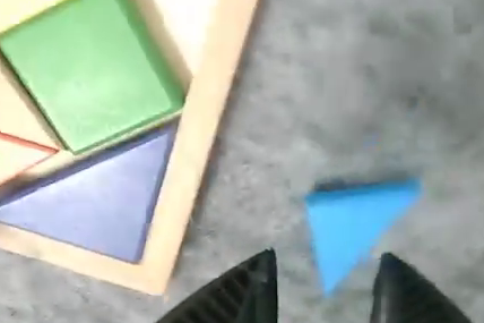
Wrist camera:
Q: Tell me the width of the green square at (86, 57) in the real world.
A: 3.6 cm
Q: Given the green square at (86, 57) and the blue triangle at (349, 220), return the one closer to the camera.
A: the green square
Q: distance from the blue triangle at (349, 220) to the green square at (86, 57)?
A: 8.5 cm
